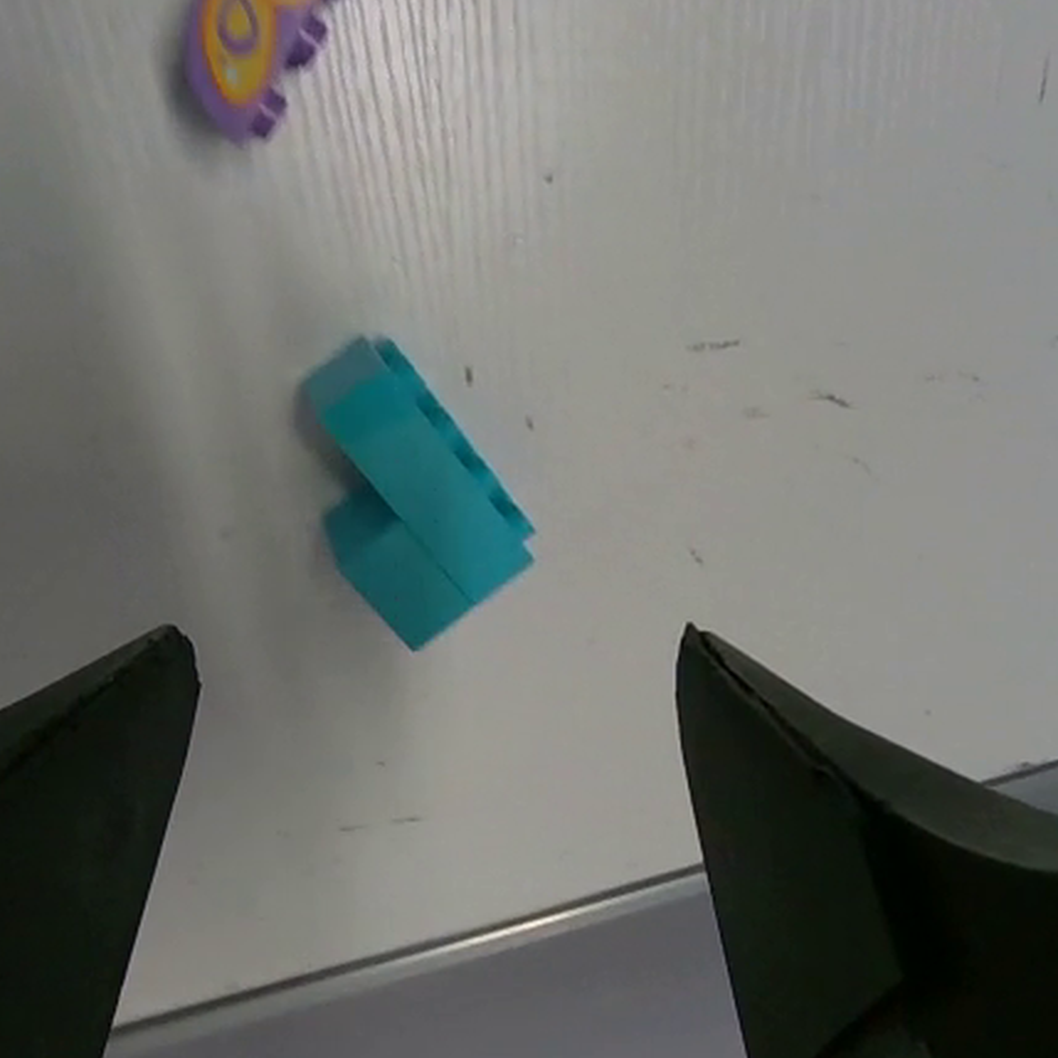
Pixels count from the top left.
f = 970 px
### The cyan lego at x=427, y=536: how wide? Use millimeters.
It measures about 42mm.

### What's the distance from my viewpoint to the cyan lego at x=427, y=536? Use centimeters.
The cyan lego at x=427, y=536 sits about 23.0cm away.

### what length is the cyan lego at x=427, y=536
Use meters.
Estimated 0.069m.

